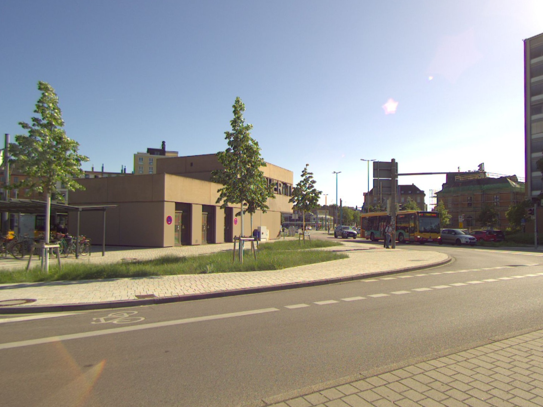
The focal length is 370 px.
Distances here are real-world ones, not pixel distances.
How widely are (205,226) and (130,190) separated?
20.3 feet

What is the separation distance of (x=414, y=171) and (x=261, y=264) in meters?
18.7

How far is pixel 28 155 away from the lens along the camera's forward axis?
11.8 m

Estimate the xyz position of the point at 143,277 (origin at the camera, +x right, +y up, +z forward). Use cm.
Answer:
(-351, -196, 1011)

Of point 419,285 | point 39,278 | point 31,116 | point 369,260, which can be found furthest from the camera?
point 369,260

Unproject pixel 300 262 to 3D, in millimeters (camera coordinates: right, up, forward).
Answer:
(1116, -2155, 14001)

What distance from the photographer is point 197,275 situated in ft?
34.1

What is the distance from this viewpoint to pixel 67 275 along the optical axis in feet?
35.1

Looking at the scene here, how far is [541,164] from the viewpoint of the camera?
46.8 meters

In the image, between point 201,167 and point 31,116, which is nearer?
point 31,116

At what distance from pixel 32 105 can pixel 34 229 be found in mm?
21170

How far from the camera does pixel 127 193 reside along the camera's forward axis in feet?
81.0

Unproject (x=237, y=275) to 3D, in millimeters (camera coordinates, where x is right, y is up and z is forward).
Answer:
(-946, -1935, 10291)

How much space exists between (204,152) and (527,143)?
230 ft

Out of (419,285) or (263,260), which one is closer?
(419,285)

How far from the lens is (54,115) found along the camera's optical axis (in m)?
11.8

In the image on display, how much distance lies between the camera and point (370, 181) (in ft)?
87.4

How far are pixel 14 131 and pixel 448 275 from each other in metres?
13.8

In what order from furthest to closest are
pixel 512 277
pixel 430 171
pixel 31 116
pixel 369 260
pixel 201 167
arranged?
pixel 201 167 → pixel 430 171 → pixel 369 260 → pixel 31 116 → pixel 512 277

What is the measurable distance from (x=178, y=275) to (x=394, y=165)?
20.8 metres

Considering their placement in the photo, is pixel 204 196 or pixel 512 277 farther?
pixel 204 196

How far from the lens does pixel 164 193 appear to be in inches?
926

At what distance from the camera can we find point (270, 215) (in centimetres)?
3819
